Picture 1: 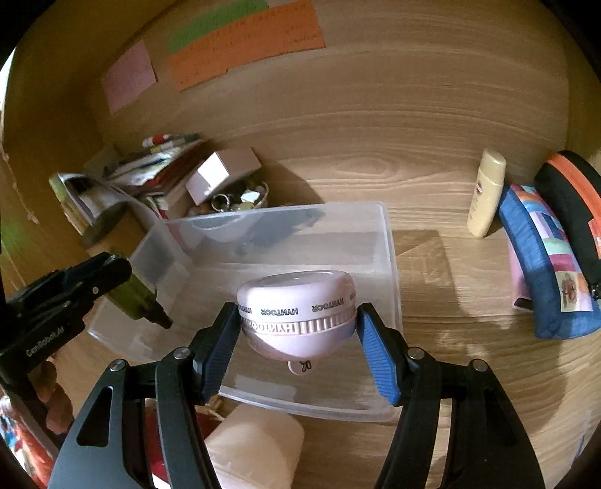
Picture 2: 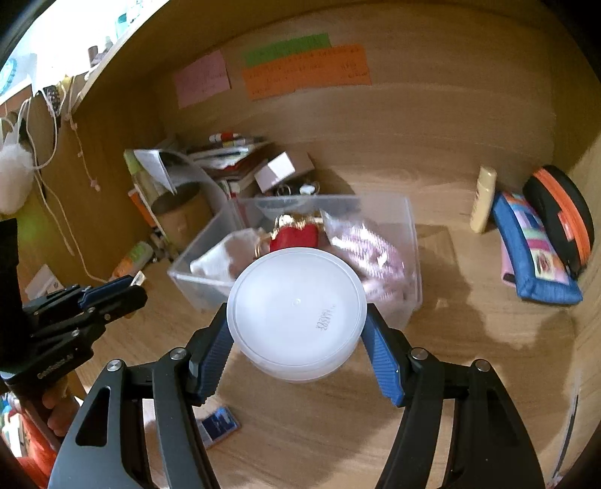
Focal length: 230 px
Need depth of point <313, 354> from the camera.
about 3.7 in
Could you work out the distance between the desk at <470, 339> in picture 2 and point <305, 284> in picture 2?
about 7.9 in
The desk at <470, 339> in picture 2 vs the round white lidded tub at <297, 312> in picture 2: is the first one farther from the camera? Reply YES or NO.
YES
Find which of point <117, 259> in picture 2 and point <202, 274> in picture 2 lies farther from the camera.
point <117, 259> in picture 2
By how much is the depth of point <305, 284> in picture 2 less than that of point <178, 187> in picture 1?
6.0 in
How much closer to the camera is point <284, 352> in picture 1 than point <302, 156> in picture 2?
10.3 in
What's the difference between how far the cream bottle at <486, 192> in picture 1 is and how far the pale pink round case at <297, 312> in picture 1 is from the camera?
about 3.2 in
